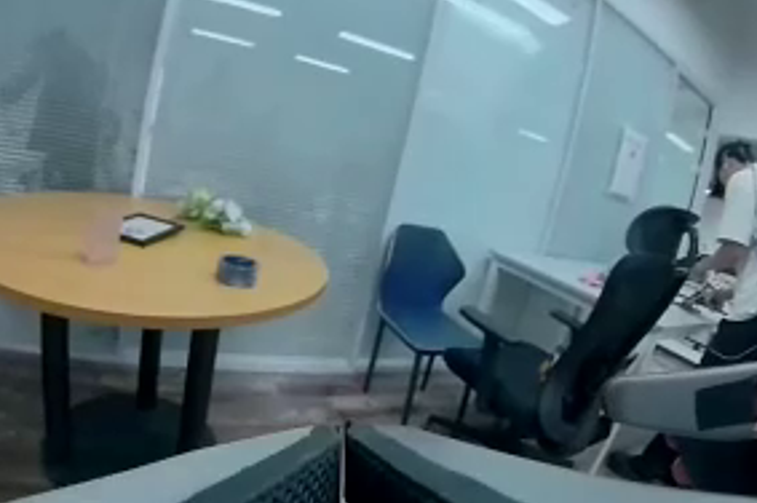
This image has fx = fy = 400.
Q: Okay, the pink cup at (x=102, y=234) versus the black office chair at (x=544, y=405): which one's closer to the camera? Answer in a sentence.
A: I'd say the pink cup.
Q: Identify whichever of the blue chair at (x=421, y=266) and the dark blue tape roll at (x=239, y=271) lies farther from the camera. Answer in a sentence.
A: The blue chair, it's more distant.
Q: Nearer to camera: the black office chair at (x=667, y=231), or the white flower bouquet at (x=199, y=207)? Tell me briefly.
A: The black office chair.
